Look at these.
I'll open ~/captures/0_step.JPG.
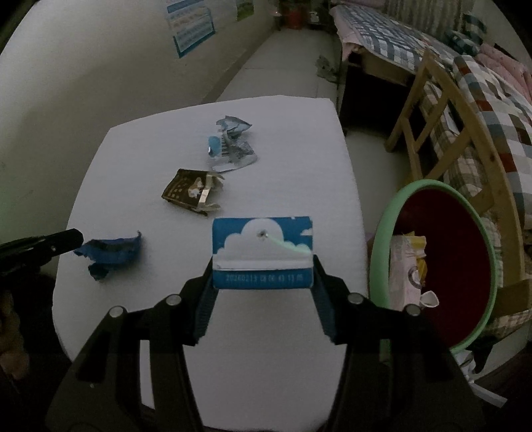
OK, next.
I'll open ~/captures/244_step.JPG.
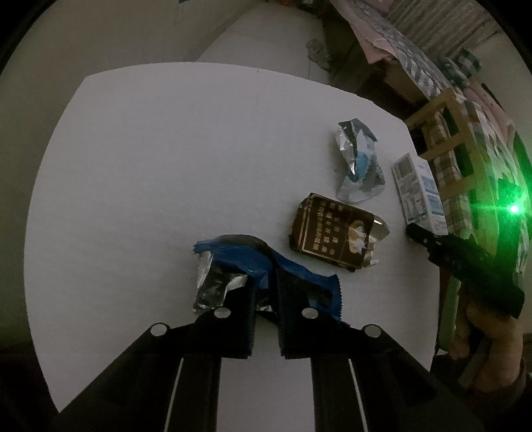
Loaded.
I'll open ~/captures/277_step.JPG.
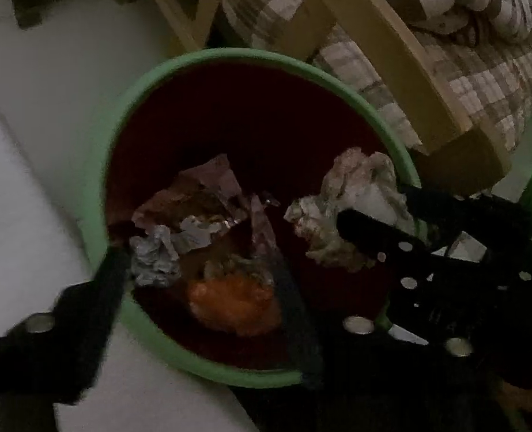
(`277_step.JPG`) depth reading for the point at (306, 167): 36.6 centimeters
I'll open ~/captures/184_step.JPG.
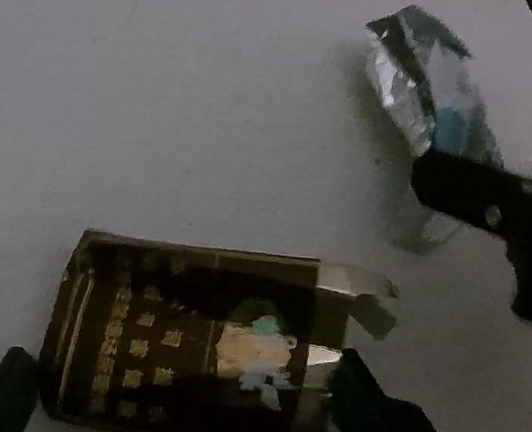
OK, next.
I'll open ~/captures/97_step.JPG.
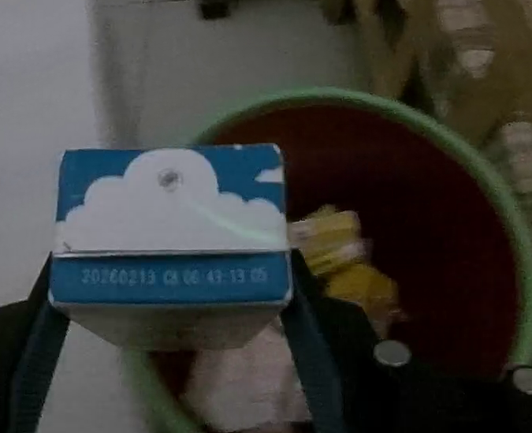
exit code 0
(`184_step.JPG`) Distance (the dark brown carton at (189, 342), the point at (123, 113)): 8.1 centimeters
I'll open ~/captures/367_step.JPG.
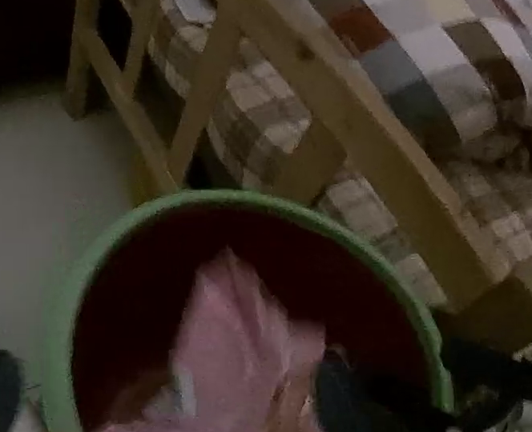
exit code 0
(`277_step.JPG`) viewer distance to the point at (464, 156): 25.0 centimeters
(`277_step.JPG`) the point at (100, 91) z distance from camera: 67.5 centimeters
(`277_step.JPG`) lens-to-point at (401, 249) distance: 15.6 centimeters
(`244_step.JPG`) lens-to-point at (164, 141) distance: 15.7 centimeters
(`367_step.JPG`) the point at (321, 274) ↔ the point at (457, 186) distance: 26.8 centimeters
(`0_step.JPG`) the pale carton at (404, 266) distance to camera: 23.3 centimeters
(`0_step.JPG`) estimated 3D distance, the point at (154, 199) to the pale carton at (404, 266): 37.9 centimeters
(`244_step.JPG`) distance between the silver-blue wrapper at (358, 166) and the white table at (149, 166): 18.6 centimeters
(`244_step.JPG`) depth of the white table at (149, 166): 14.9 centimeters
